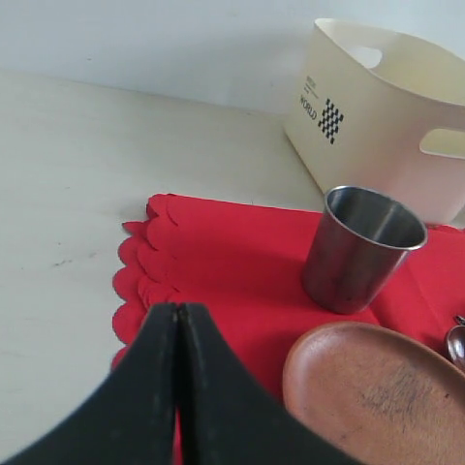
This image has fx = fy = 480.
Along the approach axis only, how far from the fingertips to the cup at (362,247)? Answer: roughly 20 centimeters
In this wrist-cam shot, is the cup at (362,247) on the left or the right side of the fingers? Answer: right
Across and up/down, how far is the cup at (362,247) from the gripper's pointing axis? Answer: right: 13 centimeters / down: 7 centimeters
